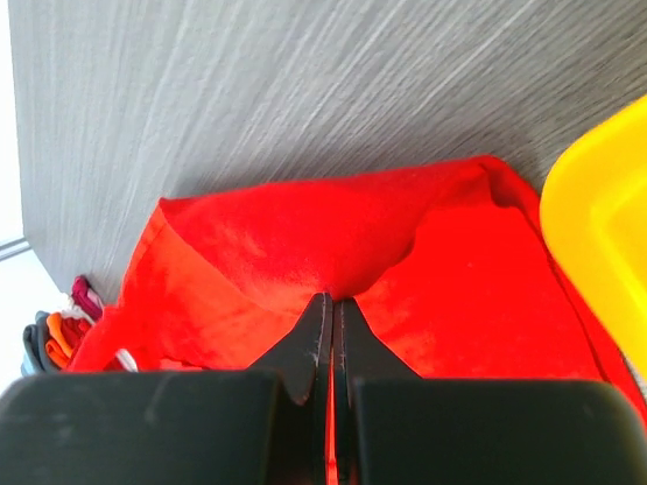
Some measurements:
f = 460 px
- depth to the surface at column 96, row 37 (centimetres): 33
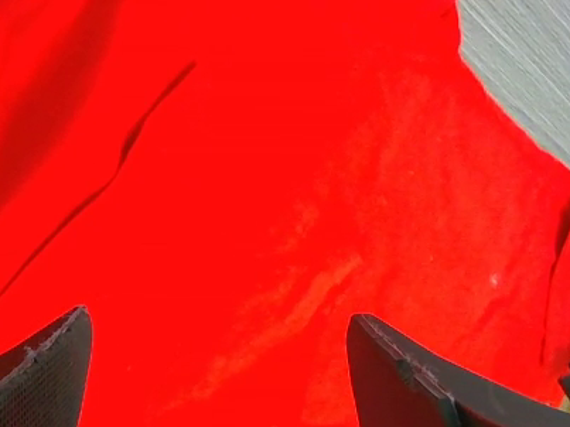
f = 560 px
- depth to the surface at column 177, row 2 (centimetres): 25
